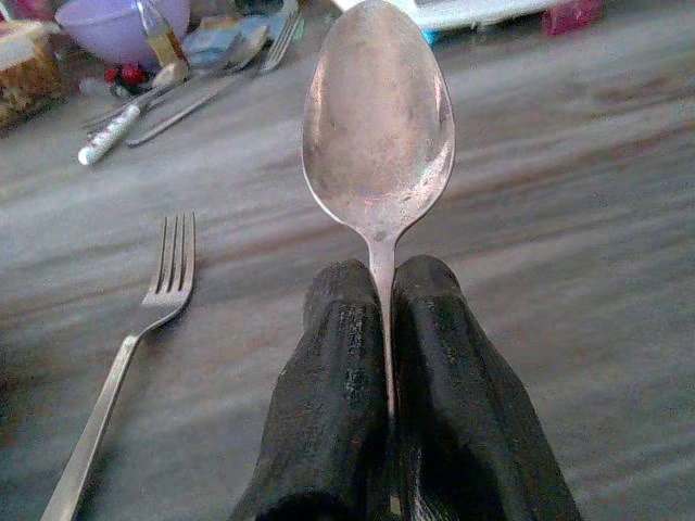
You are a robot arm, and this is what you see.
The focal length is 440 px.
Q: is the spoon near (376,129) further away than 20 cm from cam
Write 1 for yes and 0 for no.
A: 0
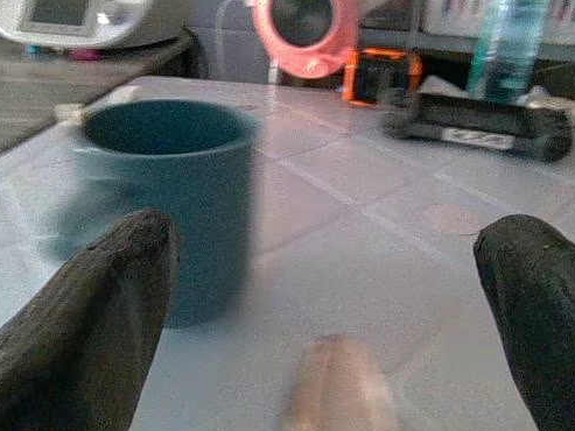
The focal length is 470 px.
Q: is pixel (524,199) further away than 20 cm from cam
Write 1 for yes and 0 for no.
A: 1
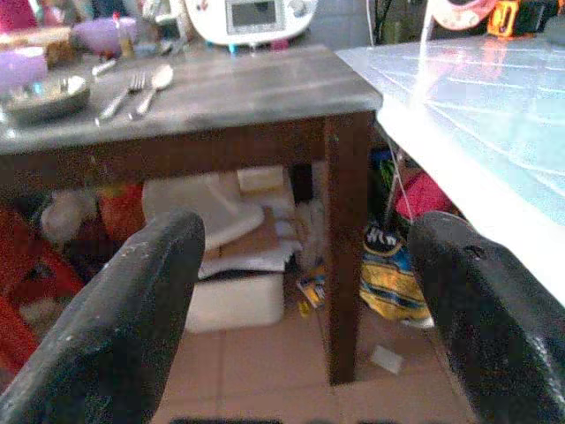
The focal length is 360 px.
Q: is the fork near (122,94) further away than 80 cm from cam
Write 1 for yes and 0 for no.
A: 0
